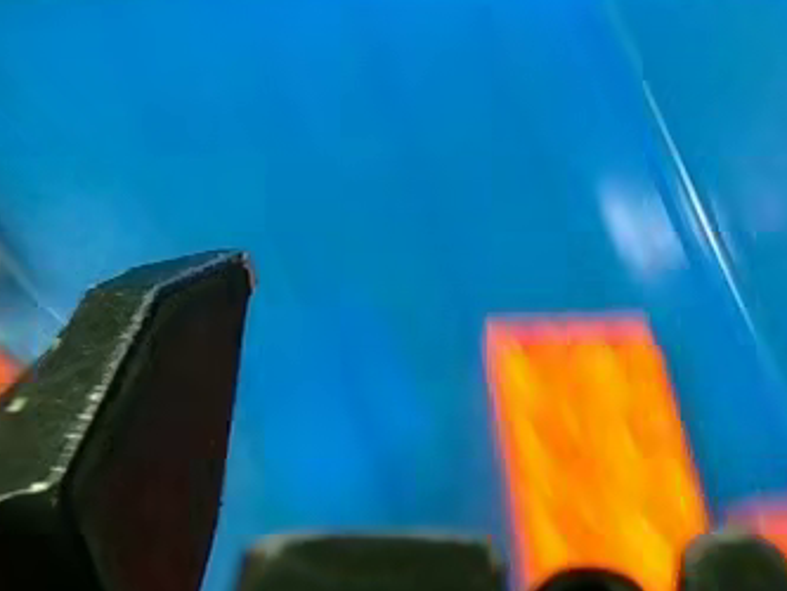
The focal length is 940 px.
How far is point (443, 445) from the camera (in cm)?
15.6
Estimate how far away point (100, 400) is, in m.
0.063
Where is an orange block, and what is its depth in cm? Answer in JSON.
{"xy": [603, 492], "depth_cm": 14.5}
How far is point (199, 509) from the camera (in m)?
0.080
